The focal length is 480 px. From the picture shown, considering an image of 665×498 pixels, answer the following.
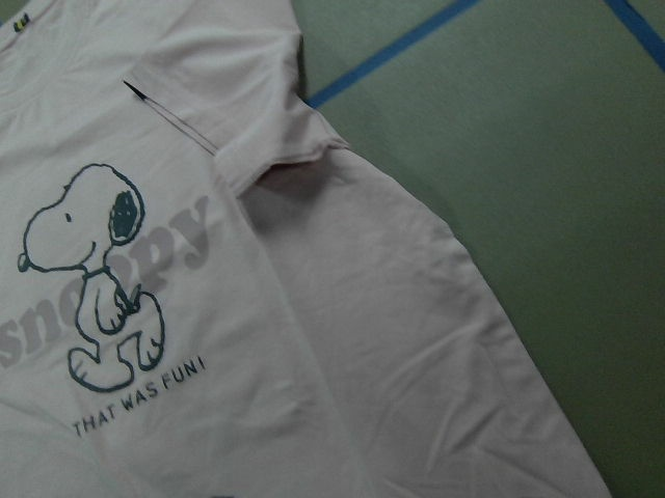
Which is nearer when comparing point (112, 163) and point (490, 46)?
point (490, 46)

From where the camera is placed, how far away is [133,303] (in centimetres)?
34.1

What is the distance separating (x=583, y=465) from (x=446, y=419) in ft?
0.233

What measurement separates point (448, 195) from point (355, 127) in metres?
0.077

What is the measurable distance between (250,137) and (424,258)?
0.141 metres

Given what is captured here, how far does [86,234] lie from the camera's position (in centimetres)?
36.4

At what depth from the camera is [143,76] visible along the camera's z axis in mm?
368

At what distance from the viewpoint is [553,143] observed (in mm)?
276

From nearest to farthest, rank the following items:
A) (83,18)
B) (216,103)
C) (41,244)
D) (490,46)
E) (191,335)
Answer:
(490,46)
(191,335)
(216,103)
(41,244)
(83,18)

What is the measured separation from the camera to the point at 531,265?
26.9cm

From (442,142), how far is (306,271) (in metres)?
0.117

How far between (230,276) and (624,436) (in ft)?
0.801

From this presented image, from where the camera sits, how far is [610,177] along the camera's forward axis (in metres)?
0.265

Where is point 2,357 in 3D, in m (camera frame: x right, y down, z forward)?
(-0.255, 0.085, 0.368)

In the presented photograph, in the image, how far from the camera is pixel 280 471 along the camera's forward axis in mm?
292

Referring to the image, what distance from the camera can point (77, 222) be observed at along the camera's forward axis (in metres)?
0.368

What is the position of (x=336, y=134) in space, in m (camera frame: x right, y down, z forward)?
(0.002, -0.075, 0.316)

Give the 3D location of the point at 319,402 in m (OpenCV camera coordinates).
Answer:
(-0.009, 0.094, 0.292)

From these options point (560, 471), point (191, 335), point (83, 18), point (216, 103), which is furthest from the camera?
point (83, 18)

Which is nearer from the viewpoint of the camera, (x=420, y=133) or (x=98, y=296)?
(x=420, y=133)

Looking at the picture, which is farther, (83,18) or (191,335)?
(83,18)

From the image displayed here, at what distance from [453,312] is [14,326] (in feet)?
1.083

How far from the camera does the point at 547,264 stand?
26.7 centimetres
